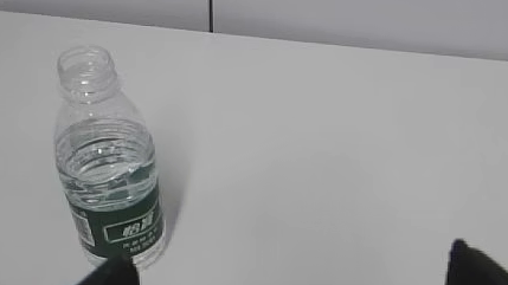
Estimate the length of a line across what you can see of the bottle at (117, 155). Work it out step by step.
True span ≈ 5.6 cm
Opposite edges: (57, 165), (153, 150)
Span in pixels = √((153 − 57)² + (165 − 150)²) = 97 px
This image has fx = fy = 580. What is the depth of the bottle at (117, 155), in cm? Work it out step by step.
Distance from the camera = focal length × true span / span in pixels = 580 × 5.6 / 97 = 33.5 cm
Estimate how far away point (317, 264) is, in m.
0.439
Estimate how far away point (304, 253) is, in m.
0.445
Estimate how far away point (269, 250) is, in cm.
44.5
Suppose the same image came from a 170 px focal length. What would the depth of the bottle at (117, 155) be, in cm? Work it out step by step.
Distance from the camera = focal length × true span / span in pixels = 170 × 5.6 / 97 = 9.8 cm
